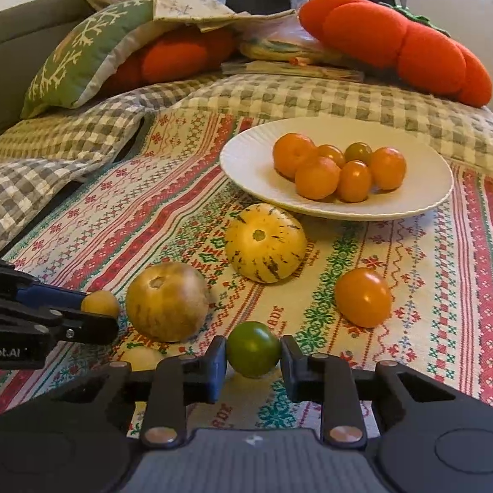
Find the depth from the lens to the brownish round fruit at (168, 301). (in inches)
Maybe 6.5 in.
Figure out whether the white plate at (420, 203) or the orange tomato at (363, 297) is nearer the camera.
The orange tomato, I think.
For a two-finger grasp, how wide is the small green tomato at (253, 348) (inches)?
Looks like 1.0 in.
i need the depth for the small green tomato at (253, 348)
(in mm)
Around 138 mm.
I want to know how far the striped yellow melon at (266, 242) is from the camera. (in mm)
I'd say 191 mm.
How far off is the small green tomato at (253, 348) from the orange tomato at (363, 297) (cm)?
Close to 7.2 cm.
